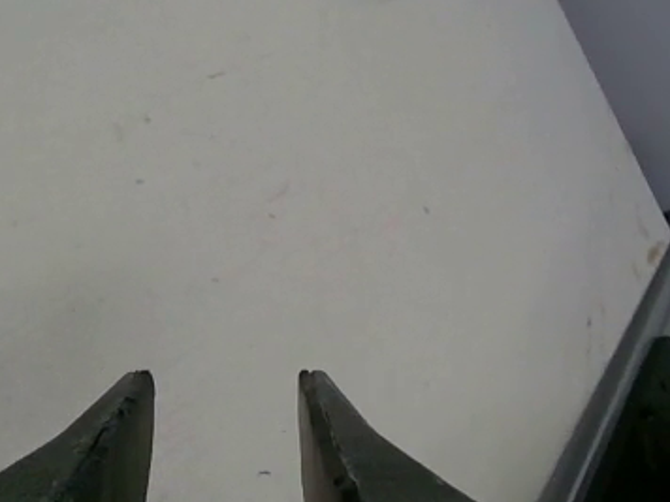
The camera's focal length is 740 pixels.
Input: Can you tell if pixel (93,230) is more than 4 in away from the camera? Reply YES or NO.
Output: YES
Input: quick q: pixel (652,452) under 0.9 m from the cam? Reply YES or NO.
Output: YES
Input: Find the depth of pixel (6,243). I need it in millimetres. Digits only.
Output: 229
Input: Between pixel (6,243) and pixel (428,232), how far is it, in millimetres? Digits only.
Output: 229
